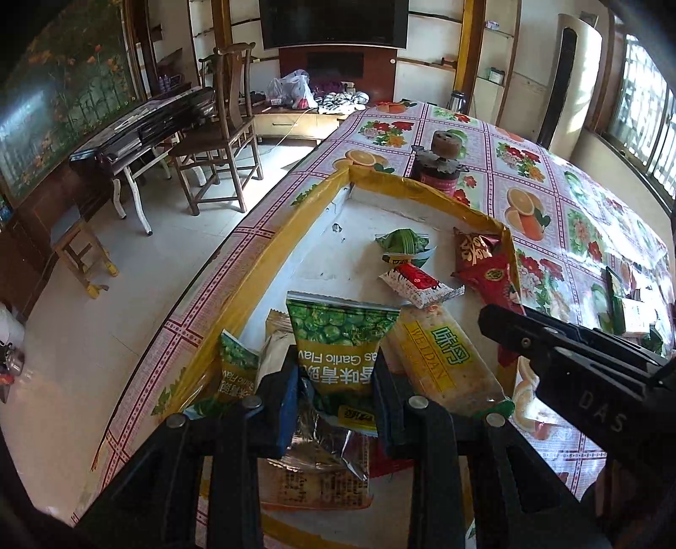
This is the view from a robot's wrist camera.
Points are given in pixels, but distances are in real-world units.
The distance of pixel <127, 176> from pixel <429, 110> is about 161.1 centimeters.
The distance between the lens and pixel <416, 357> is 15.0 centimeters.
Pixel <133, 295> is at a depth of 110.2 centimeters.
